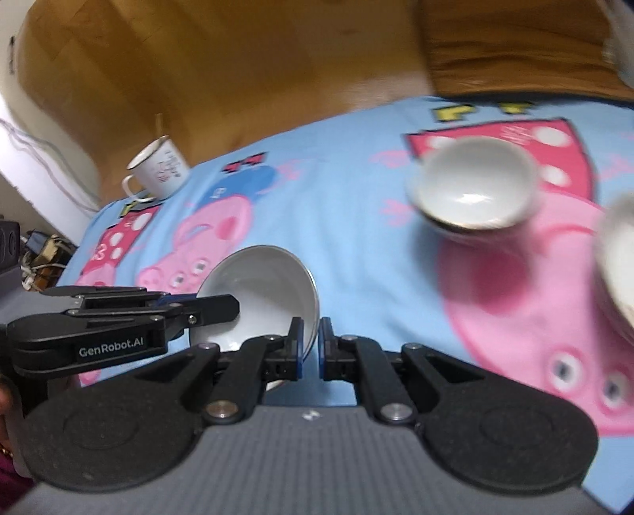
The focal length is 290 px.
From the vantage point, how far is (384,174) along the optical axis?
27.8 centimetres

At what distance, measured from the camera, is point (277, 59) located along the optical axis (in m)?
0.39

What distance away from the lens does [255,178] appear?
0.38 metres

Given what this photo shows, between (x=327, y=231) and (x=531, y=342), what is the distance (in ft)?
0.62

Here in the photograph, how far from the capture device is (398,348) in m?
0.17

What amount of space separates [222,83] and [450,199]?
43.3 centimetres

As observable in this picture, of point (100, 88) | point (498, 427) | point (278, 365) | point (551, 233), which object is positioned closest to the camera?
point (498, 427)

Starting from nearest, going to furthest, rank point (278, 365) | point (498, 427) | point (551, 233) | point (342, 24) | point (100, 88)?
point (498, 427), point (278, 365), point (551, 233), point (342, 24), point (100, 88)

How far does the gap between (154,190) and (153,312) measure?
40.0 centimetres

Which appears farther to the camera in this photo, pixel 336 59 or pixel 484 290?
pixel 336 59

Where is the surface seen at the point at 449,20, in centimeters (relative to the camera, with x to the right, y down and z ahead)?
(20.0, -33.0, 28.3)

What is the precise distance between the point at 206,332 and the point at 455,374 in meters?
0.14

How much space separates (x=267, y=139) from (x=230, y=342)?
14.45 inches

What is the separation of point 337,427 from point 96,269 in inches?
21.71

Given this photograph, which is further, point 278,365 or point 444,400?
point 278,365

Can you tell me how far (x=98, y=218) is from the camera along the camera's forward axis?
0.60 meters

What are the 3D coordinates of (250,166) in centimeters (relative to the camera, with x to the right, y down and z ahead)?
(-8.3, -12.6, 40.8)

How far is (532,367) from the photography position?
0.422 feet

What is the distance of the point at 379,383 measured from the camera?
6.7cm

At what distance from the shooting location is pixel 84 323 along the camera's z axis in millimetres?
109

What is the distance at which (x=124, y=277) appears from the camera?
372 millimetres

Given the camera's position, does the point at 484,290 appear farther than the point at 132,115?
No

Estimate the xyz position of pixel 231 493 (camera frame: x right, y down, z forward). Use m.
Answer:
(-0.012, 0.037, 0.033)
